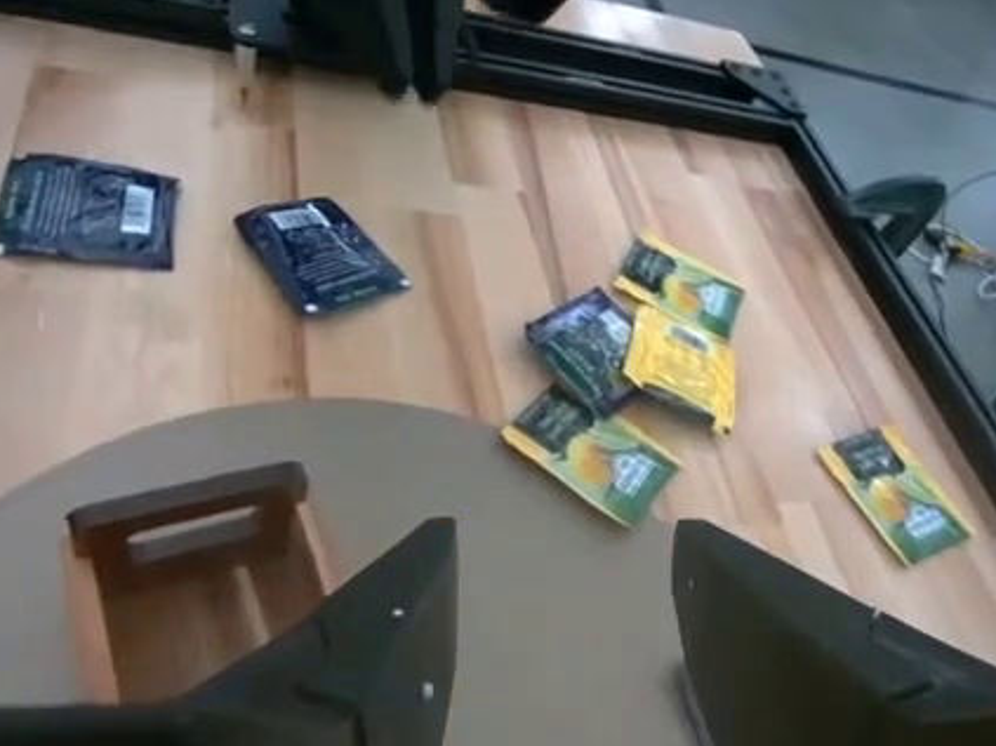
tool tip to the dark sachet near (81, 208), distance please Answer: The gap from the gripper tips to the dark sachet near (81, 208) is around 0.349 m.
